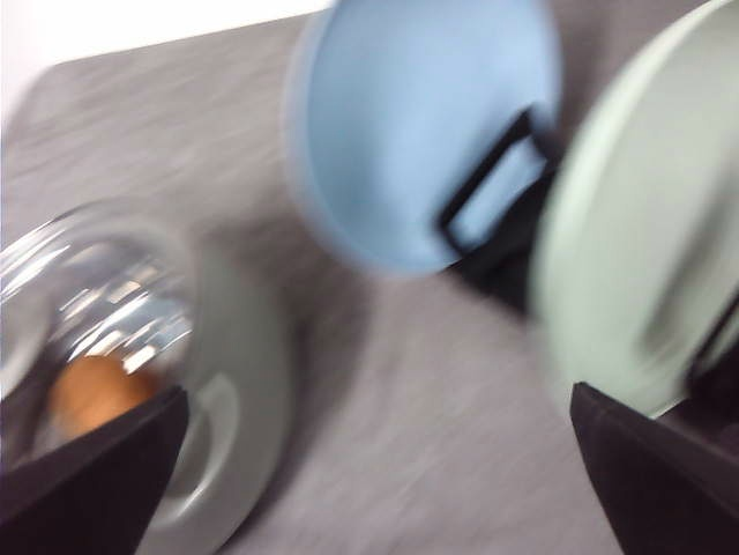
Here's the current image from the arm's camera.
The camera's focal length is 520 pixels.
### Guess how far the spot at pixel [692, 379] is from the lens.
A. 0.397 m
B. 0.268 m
B. 0.268 m

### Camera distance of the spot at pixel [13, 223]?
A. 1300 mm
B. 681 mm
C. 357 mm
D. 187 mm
B. 681 mm

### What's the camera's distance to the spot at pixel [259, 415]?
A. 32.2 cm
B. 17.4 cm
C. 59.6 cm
A. 32.2 cm

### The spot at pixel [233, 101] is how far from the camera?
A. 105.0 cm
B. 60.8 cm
B. 60.8 cm

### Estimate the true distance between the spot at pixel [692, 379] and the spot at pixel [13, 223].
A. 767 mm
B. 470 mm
A. 767 mm

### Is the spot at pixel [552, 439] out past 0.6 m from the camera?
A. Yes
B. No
B. No

